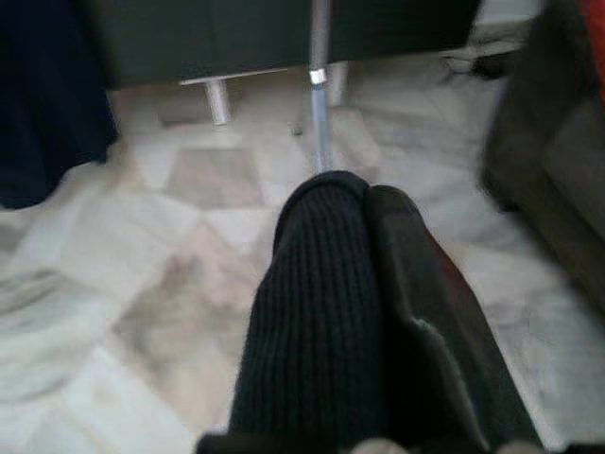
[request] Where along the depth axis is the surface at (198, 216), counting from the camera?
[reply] 39.4 inches
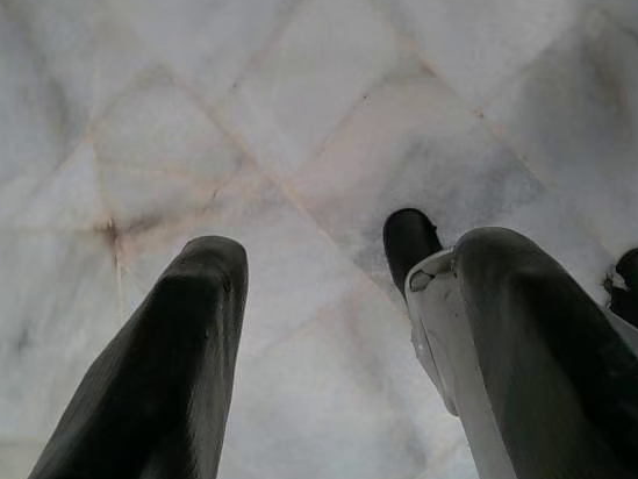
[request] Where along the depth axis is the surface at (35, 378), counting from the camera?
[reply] 26.4 inches
